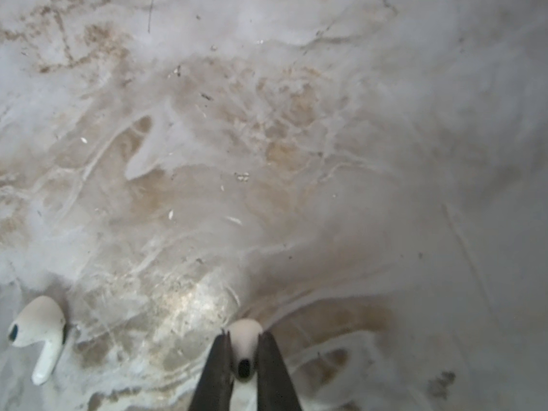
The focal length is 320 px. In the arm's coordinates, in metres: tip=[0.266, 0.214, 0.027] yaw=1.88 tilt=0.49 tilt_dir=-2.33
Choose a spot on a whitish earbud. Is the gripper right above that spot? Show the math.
Whitish earbud: at (243, 335)
Going straight down, the gripper lands at: (246, 340)
Gap right in the picture ≈ -0.001 m
Gap up in the picture ≈ 0.001 m
Picture right, in the arm's axes = (cos(yaw), sin(yaw)) = (cos(1.88), sin(1.88)) = (-0.304, 0.953)
Picture up, in the arm's axes = (-sin(yaw), cos(yaw)) = (-0.953, -0.304)
Move = gap right × picture right + gap up × picture up = -0.001 × (-0.304, 0.953) + 0.001 × (-0.953, -0.304) = (-0.001, -0.001) m
Goal = tip + move = (0.266, 0.214) + (-0.001, -0.001) = (0.265, 0.213) m
Length of the move = √((-0.001)² + (-0.001)²) = 0.001 m
Lined up (within 0.02 m)? 0.001 < 0.02, so yes
